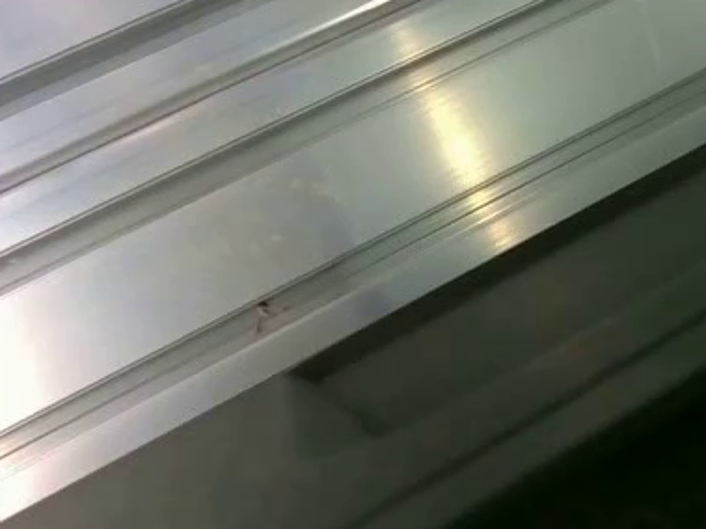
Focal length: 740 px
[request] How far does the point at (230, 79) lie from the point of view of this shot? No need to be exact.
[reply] 196 millimeters
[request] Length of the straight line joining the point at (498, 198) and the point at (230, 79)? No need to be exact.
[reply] 78 millimeters
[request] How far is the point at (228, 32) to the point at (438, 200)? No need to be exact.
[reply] 71 millimeters
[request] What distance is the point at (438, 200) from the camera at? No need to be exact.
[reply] 198 millimeters
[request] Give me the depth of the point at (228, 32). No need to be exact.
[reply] 197 millimeters
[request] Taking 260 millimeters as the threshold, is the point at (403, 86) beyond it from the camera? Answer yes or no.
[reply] No
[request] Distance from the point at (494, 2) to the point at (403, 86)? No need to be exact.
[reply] 36 millimeters
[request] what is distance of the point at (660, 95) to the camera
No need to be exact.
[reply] 206 millimeters
